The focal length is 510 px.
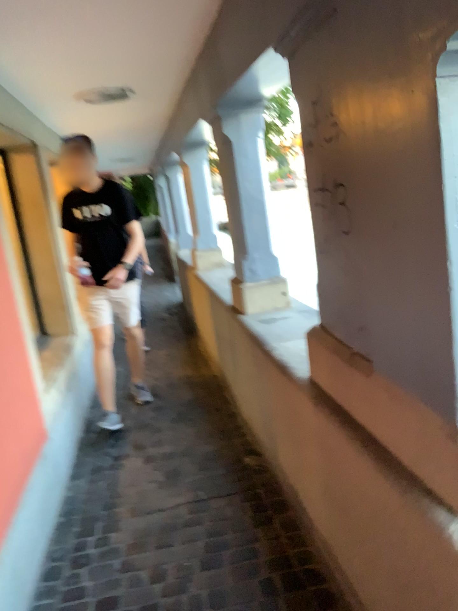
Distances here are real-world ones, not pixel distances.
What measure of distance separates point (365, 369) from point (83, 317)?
2.38m

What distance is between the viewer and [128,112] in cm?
398

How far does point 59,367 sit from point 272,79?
2.08 metres

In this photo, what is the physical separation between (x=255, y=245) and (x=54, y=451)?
149 centimetres

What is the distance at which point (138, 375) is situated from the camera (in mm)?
3844

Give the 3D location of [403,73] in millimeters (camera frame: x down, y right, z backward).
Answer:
(-407, 318, -927)

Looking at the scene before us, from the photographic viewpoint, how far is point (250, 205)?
2.80 metres

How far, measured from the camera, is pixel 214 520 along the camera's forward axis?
219 centimetres

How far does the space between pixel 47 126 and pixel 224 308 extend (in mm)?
1843

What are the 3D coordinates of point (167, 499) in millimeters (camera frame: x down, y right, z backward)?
(936, -285, -2393)

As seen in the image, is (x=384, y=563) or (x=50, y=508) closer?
(x=384, y=563)

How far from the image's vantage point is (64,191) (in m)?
3.80

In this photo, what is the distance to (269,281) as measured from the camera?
287 cm

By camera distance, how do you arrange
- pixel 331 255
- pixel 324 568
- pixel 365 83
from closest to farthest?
pixel 365 83 → pixel 331 255 → pixel 324 568

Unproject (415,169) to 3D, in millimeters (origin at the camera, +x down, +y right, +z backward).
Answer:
(-238, 344, -941)

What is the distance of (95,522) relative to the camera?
2279 mm

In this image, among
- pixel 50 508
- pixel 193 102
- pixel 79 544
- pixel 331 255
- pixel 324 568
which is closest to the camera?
pixel 331 255

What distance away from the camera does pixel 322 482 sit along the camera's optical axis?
5.56 feet

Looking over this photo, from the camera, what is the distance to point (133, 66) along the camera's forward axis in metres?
2.78

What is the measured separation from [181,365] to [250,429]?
5.24ft

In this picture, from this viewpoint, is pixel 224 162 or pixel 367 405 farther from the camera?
pixel 224 162

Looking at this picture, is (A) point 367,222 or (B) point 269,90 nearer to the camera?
(A) point 367,222

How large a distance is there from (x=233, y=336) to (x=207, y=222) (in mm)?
1827
